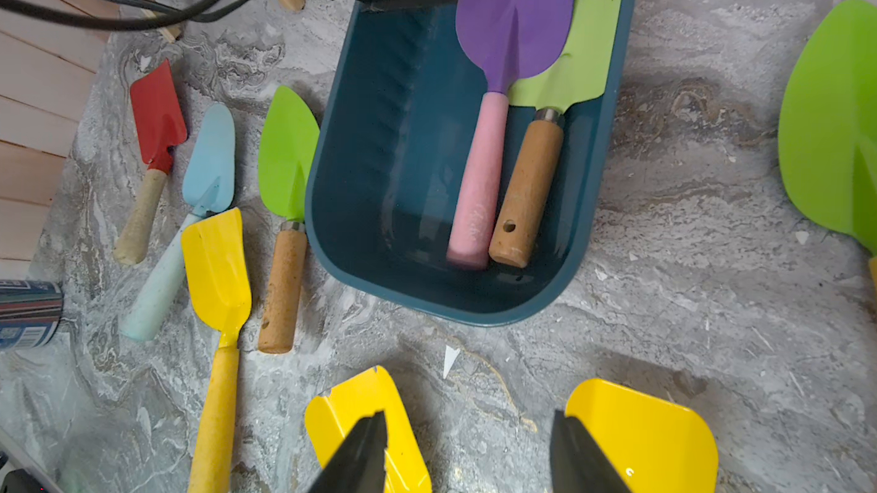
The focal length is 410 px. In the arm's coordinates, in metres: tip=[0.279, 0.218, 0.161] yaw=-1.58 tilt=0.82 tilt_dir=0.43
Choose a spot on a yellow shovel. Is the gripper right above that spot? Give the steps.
Yellow shovel: at (408, 459)
Going straight down, the gripper lands at: (586, 372)
Offset right in the image ≈ -0.104 m
Offset up in the image ≈ -0.049 m
Image right, in the arm's axes = (cos(yaw), sin(yaw)) = (cos(-1.58), sin(-1.58)) = (-0.009, -1.000)
Image up, in the arm's axes = (-sin(yaw), cos(yaw)) = (1.000, -0.009)
Move = offset right * image right + offset up * image up = -0.104 * (-0.009, -1.000) + (-0.049) * (1.000, -0.009) = (-0.048, 0.104) m
Target = tip + move = (0.279, 0.218) + (-0.048, 0.104) = (0.231, 0.322) m
Distance to move = sqrt((-0.048)^2 + 0.104^2) = 0.115 m
Lined up (within 0.02 m)? 0.115 >= 0.02, so no
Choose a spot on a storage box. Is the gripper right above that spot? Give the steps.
Storage box: at (395, 125)
Going straight down, the gripper lands at: (586, 372)
Offset right in the image ≈ -0.120 m
Offset up in the image ≈ 0.151 m
Image right, in the arm's axes = (cos(yaw), sin(yaw)) = (cos(-1.58), sin(-1.58)) = (-0.009, -1.000)
Image up, in the arm's axes = (-sin(yaw), cos(yaw)) = (1.000, -0.009)
Move = offset right * image right + offset up * image up = -0.120 * (-0.009, -1.000) + 0.151 * (1.000, -0.009) = (0.152, 0.119) m
Target = tip + move = (0.279, 0.218) + (0.152, 0.119) = (0.431, 0.337) m
Distance to move = sqrt(0.152^2 + 0.119^2) = 0.193 m
Lined up (within 0.02 m)? 0.193 >= 0.02, so no
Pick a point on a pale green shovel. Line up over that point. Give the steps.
Pale green shovel: at (592, 30)
Going straight down, the gripper lands at: (586, 372)
Offset right in the image ≈ 0.018 m
Offset up in the image ≈ 0.183 m
Image right, in the arm's axes = (cos(yaw), sin(yaw)) = (cos(-1.58), sin(-1.58)) = (-0.009, -1.000)
Image up, in the arm's axes = (-sin(yaw), cos(yaw)) = (1.000, -0.009)
Move = offset right * image right + offset up * image up = 0.018 * (-0.009, -1.000) + 0.183 * (1.000, -0.009) = (0.183, -0.020) m
Target = tip + move = (0.279, 0.218) + (0.183, -0.020) = (0.462, 0.198) m
Distance to move = sqrt(0.183^2 + (-0.020)^2) = 0.184 m
Lined up to begin with (within 0.02 m)? 0.184 >= 0.02, so no
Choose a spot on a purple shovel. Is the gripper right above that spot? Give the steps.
Purple shovel: at (515, 10)
Going straight down, the gripper lands at: (586, 372)
Offset right in the image ≈ -0.028 m
Offset up in the image ≈ 0.206 m
Image right, in the arm's axes = (cos(yaw), sin(yaw)) = (cos(-1.58), sin(-1.58)) = (-0.009, -1.000)
Image up, in the arm's axes = (-sin(yaw), cos(yaw)) = (1.000, -0.009)
Move = offset right * image right + offset up * image up = -0.028 * (-0.009, -1.000) + 0.206 * (1.000, -0.009) = (0.206, 0.026) m
Target = tip + move = (0.279, 0.218) + (0.206, 0.026) = (0.485, 0.244) m
Distance to move = sqrt(0.206^2 + 0.026^2) = 0.208 m
Lined up (within 0.02 m)? 0.208 >= 0.02, so no
